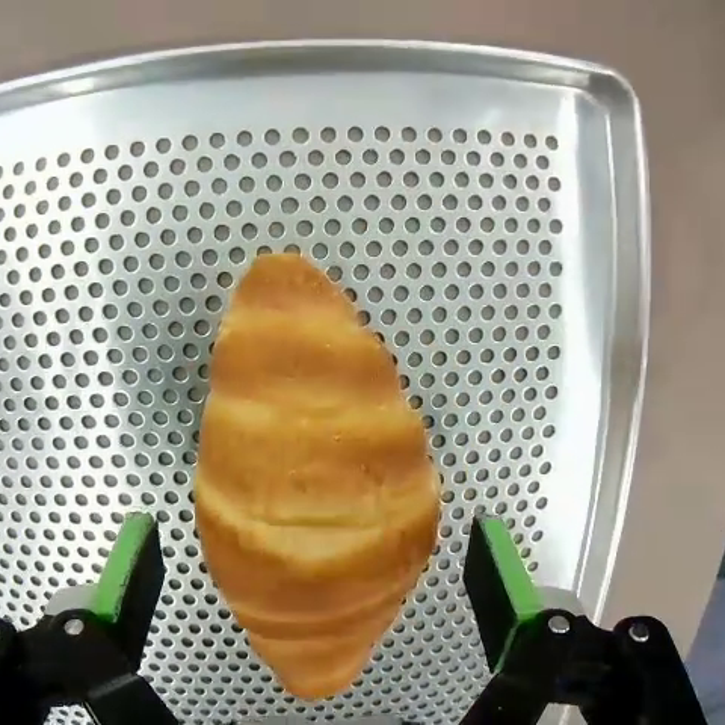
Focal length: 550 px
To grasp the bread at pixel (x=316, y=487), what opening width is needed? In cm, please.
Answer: approx. 6.4 centimeters
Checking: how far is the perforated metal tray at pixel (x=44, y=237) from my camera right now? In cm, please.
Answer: approx. 15.5 centimeters
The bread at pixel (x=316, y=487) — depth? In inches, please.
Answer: approx. 5.0 inches
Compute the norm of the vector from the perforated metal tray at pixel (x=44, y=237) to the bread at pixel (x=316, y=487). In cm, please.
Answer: approx. 11.4 centimeters
